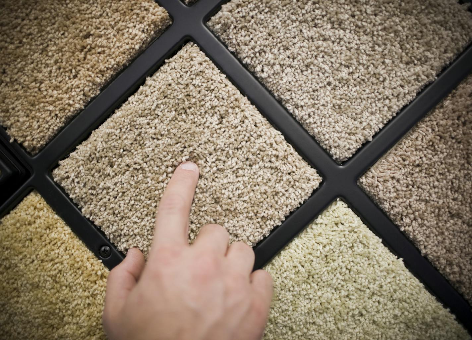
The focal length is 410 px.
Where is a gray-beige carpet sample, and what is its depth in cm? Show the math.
Position in the image: (181, 135)
Endpoints: (60, 161), (313, 169)
Apparent size = √((313 − 60)² + (169 − 161)²) = 253 px
Physical size ≈ 17.0 cm
Distance from the camera = focal length × physical size ÷ apparent size = 410 × 17.0 ÷ 253 = 27.5 cm
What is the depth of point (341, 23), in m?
0.270
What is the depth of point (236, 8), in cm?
27.1
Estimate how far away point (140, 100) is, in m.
0.272
